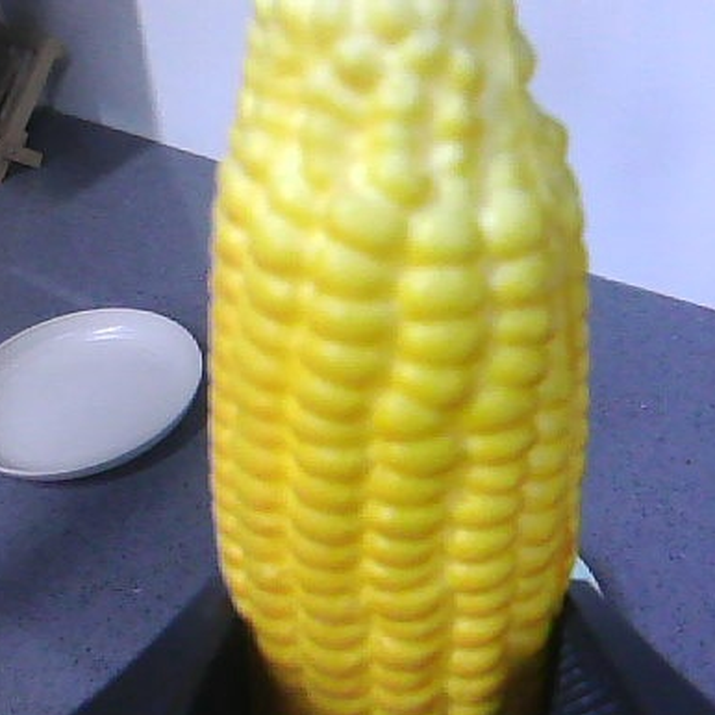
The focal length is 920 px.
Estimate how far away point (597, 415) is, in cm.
71.2
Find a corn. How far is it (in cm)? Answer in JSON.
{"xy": [397, 269], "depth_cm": 7.5}
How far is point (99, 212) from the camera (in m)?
1.003
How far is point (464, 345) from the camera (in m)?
0.078
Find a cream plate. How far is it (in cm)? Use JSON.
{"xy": [84, 389], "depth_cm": 78.2}
